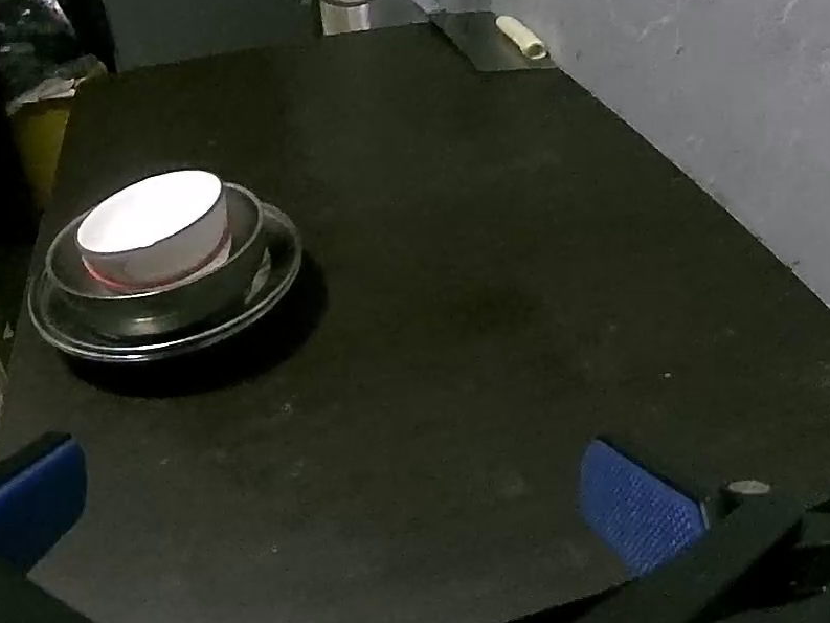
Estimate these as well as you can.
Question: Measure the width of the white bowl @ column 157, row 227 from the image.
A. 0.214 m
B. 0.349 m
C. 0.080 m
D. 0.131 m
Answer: C.

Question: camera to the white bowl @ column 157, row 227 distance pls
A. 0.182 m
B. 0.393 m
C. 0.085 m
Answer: B.

